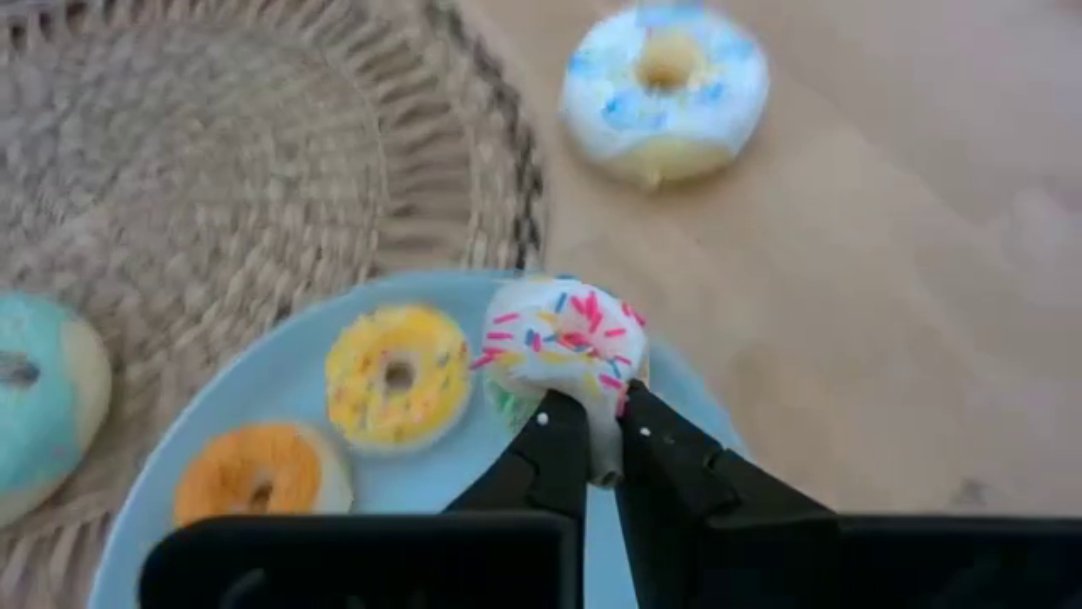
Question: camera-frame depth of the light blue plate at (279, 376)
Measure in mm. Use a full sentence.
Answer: From where the picture was taken, the light blue plate at (279, 376) is about 187 millimeters away.

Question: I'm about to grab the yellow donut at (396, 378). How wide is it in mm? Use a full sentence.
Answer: Width-wise, the yellow donut at (396, 378) comes in at 47 millimeters.

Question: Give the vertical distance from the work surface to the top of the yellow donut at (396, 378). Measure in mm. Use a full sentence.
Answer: Measured up from the work surface, the highest point of the yellow donut at (396, 378) is at 25 millimeters.

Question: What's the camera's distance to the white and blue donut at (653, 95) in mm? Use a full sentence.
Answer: The camera depth at the white and blue donut at (653, 95) is 225 millimeters.

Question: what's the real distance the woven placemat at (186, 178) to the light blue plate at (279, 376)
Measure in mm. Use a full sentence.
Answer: Measured point to point, the woven placemat at (186, 178) and the light blue plate at (279, 376) are 126 millimeters apart.

